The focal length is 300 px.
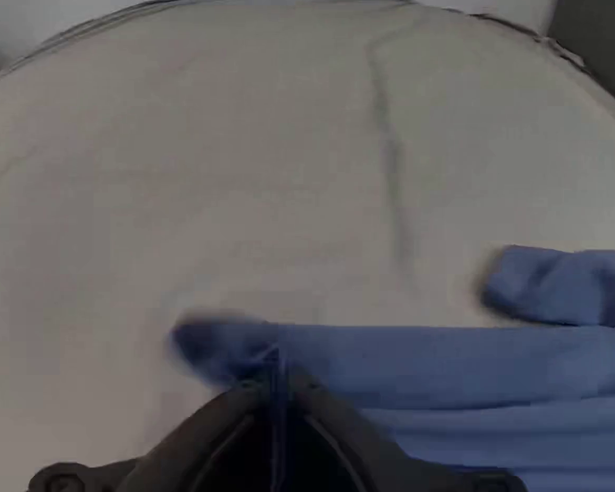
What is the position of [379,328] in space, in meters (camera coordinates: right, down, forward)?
(0.037, 0.042, 0.146)

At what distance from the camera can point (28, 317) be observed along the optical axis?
130 millimetres

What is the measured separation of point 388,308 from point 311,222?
0.07m

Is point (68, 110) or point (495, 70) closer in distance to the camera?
point (68, 110)

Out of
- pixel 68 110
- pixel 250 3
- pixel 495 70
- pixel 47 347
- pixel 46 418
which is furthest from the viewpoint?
pixel 250 3

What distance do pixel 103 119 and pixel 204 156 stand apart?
161mm

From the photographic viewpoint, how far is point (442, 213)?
199 mm

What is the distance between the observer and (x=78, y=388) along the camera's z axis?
0.373 feet

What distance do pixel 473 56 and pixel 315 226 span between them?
541mm

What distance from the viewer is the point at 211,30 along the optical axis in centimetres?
43.7

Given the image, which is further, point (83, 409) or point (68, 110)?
point (68, 110)

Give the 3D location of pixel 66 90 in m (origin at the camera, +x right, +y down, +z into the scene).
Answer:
(-0.369, -0.246, 0.319)

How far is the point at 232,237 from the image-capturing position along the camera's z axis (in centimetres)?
17.6

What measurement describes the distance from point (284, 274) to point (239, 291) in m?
0.03

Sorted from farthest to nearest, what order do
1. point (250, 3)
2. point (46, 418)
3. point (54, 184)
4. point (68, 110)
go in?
1. point (250, 3)
2. point (68, 110)
3. point (54, 184)
4. point (46, 418)

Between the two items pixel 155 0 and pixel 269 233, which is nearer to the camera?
pixel 269 233

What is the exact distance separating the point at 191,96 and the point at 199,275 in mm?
222

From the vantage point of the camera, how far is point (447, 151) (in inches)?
9.54

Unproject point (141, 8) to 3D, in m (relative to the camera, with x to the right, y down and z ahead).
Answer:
(-0.522, -0.787, 0.665)

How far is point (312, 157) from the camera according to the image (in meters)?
0.22

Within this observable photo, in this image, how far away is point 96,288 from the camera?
0.15 m

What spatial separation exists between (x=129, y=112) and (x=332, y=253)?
26.9cm

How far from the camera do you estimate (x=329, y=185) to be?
0.21 meters
